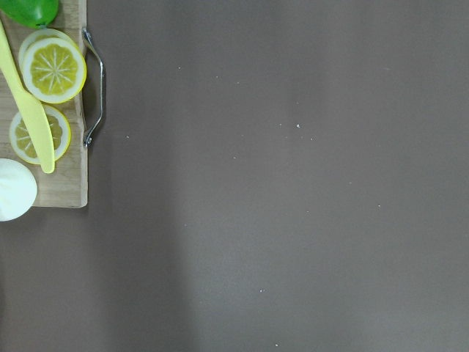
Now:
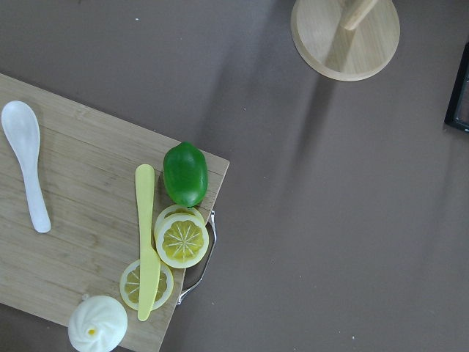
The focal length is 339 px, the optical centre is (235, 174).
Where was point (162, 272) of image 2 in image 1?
[49, 116]
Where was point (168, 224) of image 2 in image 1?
[30, 57]
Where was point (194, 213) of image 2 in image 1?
[57, 35]
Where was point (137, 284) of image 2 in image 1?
[28, 137]
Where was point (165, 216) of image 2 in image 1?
[25, 51]
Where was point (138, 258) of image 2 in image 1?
[17, 109]
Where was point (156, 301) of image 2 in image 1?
[56, 148]
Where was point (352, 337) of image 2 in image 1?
[297, 126]
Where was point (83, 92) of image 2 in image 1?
out of view
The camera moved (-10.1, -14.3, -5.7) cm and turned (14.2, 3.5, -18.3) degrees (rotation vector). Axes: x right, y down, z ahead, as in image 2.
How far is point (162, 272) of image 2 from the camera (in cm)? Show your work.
Match in image 1: (49, 116)
Lens distortion: small
With the camera's turn undone = (49, 116) rotated by (-14.2, -3.5, 18.3) degrees = (43, 140)
Parallax in y = 140 - 272 = -132 px
Pixels from centre = 140 - 174 = -34 px
Depth = (focal length · move down - pixels from centre · move ahead) / parallax = (339 · (-14.3) - (-34) · (-5.7)) / (-132) = (-4847.7 - 193.8) / (-132) = -5041.5 / (-132) = 38.2 cm
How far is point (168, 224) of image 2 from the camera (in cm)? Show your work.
Match in image 1: (30, 57)
Lens distortion: small
With the camera's turn undone = (30, 57) rotated by (-14.2, -3.5, 18.3) degrees = (51, 83)
Parallax in y = 83 - 224 = -141 px
Pixels from centre = 83 - 174 = -91 px
Depth = (focal length · move down - pixels from centre · move ahead) / parallax = (339 · (-14.3) - (-91) · (-5.7)) / (-141) = (-4847.7 - 518.7) / (-141) = -5366.4 / (-141) = 38.1 cm
